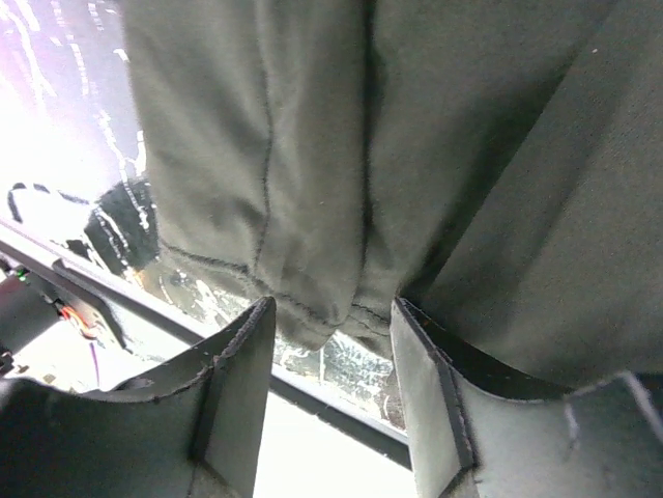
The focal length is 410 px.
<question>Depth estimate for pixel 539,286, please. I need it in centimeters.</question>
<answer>10.7 cm.</answer>
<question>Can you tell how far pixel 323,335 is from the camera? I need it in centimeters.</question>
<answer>It's roughly 17.9 cm from the lens.</answer>
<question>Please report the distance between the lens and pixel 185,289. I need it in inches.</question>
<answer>Its depth is about 10.0 in.</answer>
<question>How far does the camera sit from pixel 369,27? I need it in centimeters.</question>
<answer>Around 9.5 cm.</answer>
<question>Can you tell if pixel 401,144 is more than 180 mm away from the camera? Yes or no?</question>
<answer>No</answer>
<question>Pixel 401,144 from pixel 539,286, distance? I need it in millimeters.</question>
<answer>Approximately 53 mm.</answer>
